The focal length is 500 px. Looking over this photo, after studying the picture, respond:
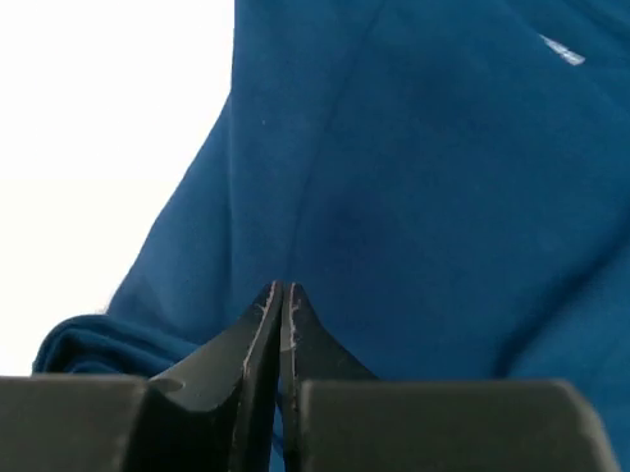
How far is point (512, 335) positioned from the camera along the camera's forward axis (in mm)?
177

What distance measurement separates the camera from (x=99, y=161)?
217mm

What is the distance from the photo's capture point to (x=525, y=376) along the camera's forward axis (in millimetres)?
175

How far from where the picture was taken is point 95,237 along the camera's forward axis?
22.5cm

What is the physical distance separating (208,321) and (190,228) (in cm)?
3.9

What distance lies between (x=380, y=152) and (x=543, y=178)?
55 millimetres

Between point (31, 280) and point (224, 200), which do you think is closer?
point (224, 200)

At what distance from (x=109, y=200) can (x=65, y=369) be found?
0.247ft

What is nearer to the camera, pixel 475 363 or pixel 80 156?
pixel 475 363

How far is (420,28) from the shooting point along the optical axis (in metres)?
0.169

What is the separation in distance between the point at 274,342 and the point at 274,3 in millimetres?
130

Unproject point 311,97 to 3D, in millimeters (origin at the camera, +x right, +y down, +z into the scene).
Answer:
(-1, -49, 180)

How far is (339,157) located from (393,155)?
0.019 meters

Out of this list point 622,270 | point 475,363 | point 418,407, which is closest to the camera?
point 418,407

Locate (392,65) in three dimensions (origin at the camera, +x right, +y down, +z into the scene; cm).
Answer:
(2.7, -5.9, 17.3)

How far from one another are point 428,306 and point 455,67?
8.3 centimetres

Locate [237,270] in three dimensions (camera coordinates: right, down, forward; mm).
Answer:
(-30, 14, 196)

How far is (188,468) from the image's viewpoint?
0.138ft

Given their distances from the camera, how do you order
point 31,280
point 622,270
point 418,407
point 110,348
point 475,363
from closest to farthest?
point 418,407
point 622,270
point 475,363
point 110,348
point 31,280

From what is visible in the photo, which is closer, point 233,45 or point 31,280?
point 233,45

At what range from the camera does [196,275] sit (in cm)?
20.2

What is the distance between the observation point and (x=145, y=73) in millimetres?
203

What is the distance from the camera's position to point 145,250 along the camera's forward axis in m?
0.214
